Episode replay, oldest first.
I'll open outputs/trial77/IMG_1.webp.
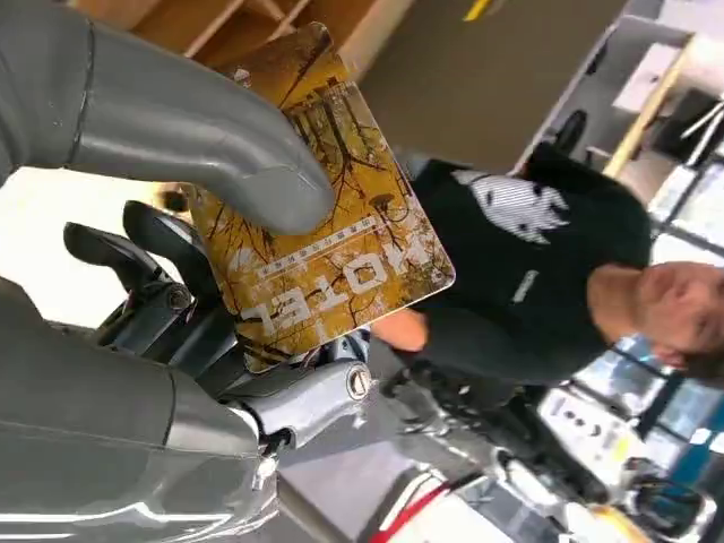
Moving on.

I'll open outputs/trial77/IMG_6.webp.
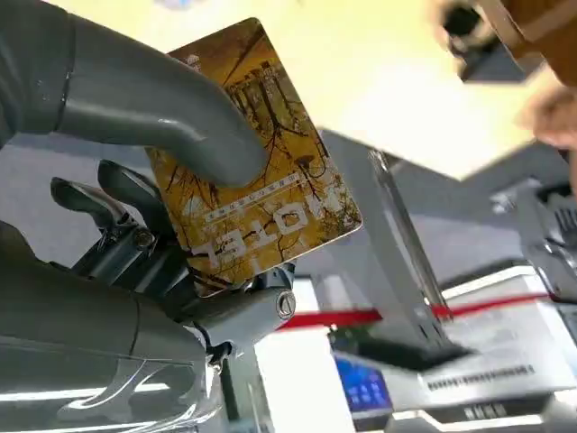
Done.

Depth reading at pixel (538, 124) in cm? Close to 47 cm.
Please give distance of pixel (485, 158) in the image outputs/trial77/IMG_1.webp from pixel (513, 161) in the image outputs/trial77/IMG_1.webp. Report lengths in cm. Looks like 2 cm.
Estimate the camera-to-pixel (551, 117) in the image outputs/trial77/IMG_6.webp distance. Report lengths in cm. Looks like 45 cm.
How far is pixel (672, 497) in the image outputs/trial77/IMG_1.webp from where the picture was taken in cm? Maybe 186 cm.
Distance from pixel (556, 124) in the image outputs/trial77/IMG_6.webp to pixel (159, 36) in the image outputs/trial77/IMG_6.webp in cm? Best guess: 43 cm.
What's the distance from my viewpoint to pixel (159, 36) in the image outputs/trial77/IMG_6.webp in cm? Maybe 22 cm.
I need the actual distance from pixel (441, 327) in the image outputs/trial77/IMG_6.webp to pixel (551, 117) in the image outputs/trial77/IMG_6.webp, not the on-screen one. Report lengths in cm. 113 cm
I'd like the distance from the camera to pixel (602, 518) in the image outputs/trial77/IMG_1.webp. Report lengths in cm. Around 183 cm.
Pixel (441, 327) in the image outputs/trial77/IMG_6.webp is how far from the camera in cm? About 142 cm from the camera.
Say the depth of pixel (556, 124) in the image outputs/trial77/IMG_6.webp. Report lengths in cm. Its depth is about 44 cm.
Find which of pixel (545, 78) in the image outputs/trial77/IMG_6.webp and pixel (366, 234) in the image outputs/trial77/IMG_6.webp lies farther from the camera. Pixel (366, 234) in the image outputs/trial77/IMG_6.webp sits farther back.
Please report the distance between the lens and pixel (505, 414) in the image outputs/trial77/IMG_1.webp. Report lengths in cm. About 212 cm.
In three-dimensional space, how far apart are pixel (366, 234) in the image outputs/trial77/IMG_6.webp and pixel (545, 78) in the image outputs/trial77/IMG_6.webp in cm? Straight line: 109 cm.
